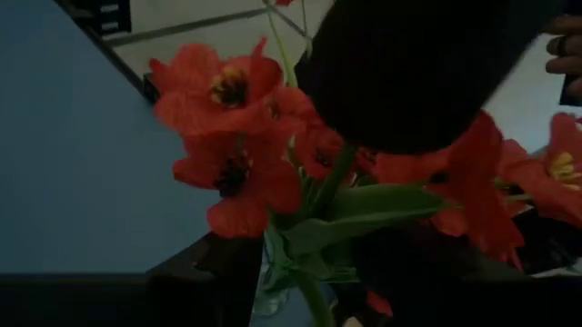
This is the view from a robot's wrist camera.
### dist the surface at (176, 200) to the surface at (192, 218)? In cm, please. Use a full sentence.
Measured in 3D, the distance from the surface at (176, 200) to the surface at (192, 218) is 3.5 cm.

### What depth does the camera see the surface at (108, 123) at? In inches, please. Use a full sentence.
The z-distance from the camera to the surface at (108, 123) is 17.7 in.

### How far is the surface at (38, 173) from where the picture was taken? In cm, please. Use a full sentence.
In this image, the depth of the surface at (38, 173) is roughly 37.6 cm.

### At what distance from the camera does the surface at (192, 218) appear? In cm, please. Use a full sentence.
Relative to the camera, the surface at (192, 218) sits at a depth of 41.0 cm.

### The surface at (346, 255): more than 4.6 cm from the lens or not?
yes

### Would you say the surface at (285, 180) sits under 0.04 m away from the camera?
no

